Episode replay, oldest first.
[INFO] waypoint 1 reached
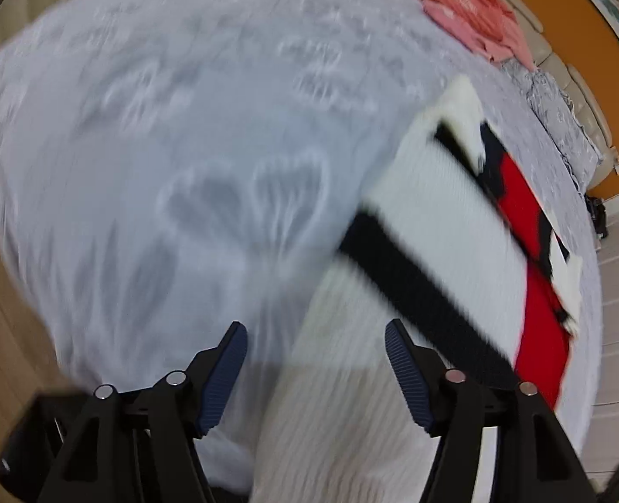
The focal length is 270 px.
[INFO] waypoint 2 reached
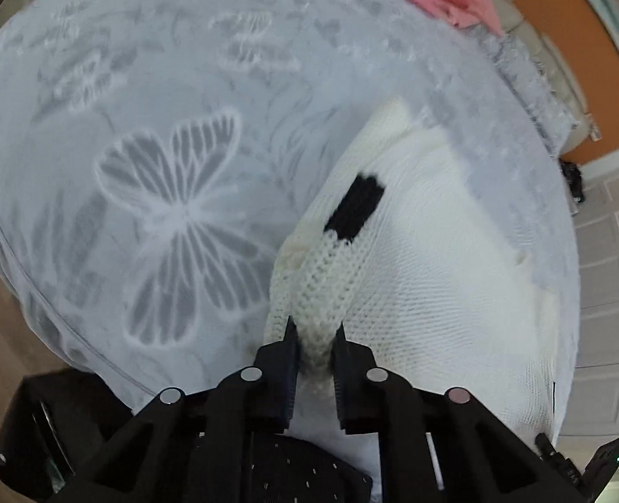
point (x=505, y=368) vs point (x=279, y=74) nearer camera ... point (x=279, y=74)
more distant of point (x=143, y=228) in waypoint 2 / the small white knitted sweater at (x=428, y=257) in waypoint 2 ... the small white knitted sweater at (x=428, y=257) in waypoint 2
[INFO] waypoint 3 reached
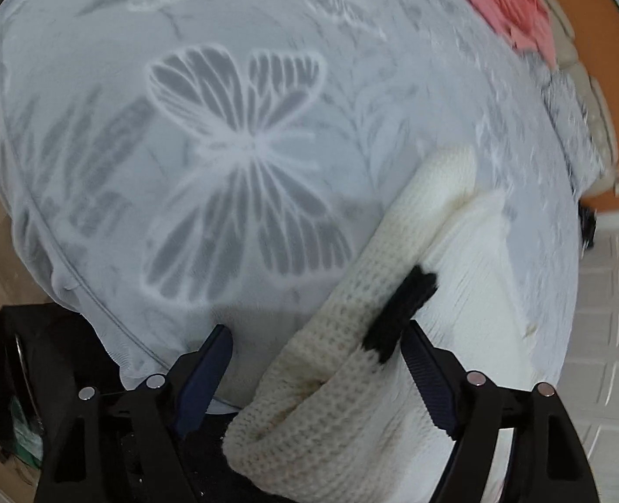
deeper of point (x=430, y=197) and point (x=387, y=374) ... point (x=430, y=197)
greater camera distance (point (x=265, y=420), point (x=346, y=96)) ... point (x=346, y=96)
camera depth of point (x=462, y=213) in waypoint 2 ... 27 cm
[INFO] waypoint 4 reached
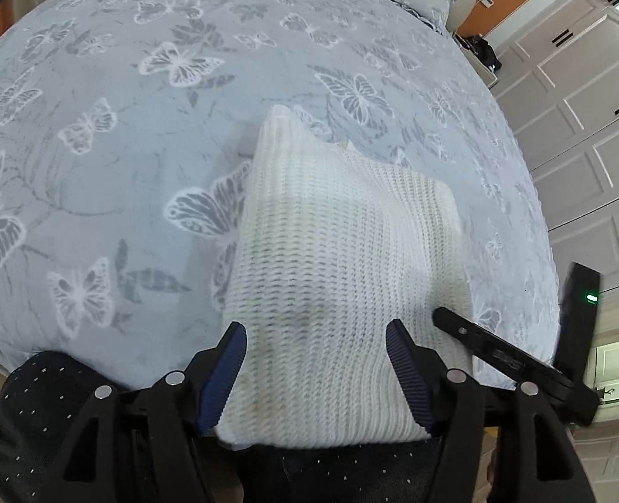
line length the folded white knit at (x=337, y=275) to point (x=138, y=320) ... 15 cm
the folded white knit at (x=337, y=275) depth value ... 18 cm
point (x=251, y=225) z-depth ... 17 cm
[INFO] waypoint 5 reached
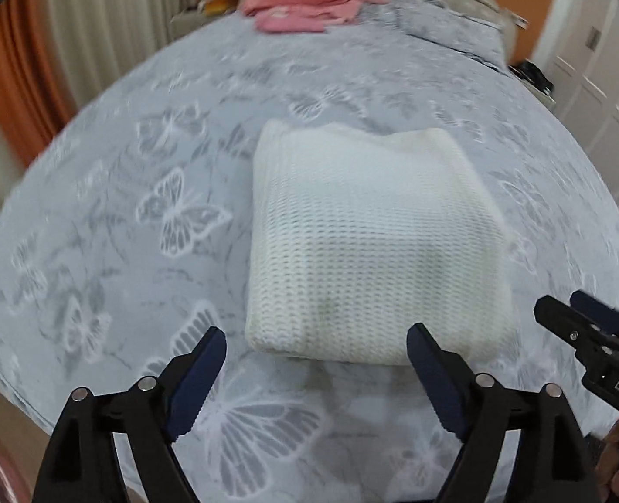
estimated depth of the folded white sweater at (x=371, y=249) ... 18 cm
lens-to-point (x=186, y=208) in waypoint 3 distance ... 11 cm
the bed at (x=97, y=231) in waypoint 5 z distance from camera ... 24 cm
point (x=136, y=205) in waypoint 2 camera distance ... 14 cm
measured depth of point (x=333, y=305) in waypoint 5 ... 17 cm
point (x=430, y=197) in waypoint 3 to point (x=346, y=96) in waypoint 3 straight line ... 9 cm
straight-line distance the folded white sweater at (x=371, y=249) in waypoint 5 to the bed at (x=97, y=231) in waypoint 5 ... 30 cm
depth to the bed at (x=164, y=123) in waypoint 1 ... 14 cm
